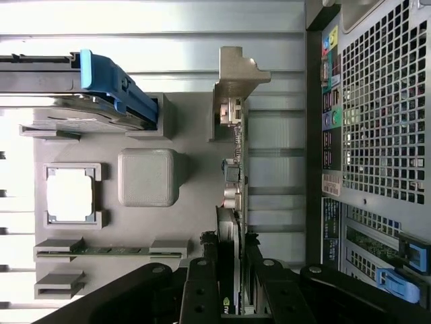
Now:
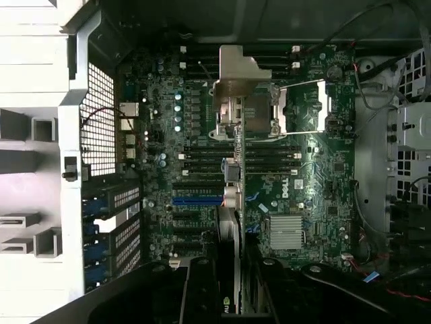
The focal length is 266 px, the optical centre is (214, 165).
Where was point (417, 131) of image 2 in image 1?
out of view
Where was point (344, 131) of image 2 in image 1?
out of view
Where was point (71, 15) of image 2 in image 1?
out of view
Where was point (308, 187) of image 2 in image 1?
out of view
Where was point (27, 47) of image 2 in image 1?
[173, 10]
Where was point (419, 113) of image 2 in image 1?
out of view
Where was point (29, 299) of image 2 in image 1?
out of view
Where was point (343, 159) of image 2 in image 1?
out of view
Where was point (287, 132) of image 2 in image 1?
out of view
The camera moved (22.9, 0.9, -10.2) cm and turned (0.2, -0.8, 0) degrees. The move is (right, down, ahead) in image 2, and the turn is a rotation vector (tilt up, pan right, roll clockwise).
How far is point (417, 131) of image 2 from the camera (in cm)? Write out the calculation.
Same point in image 1: out of view, so can't triangulate
Depth by eye: about 32.0 cm
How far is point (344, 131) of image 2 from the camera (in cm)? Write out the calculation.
Same point in image 1: out of view, so can't triangulate
Depth by eye: about 35.0 cm
